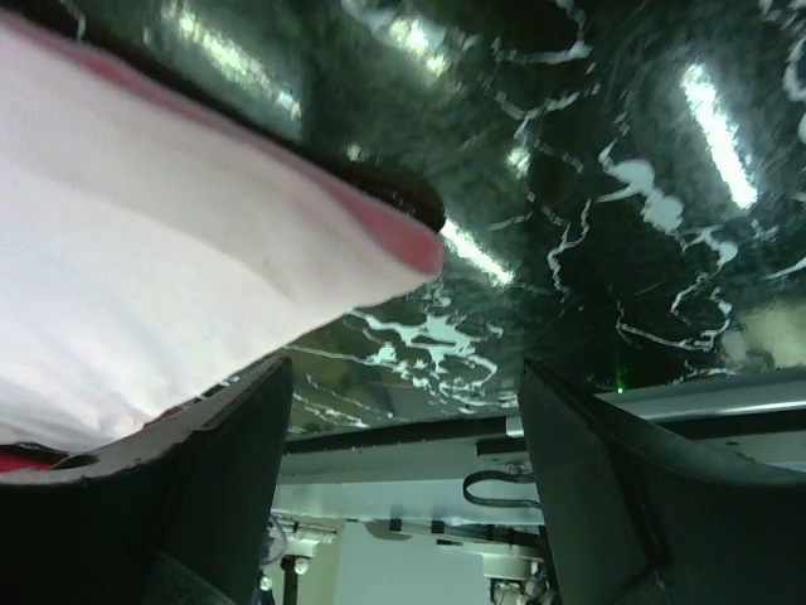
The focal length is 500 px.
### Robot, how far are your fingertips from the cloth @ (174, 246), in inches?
3.1

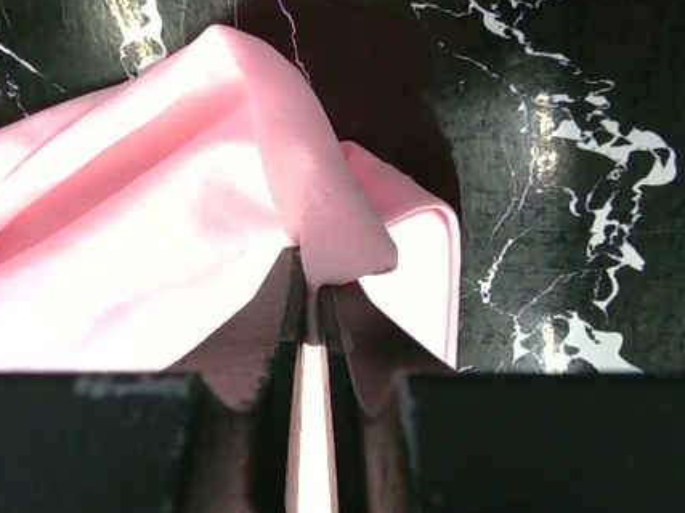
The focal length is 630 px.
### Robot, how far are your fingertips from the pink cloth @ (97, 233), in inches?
3.3

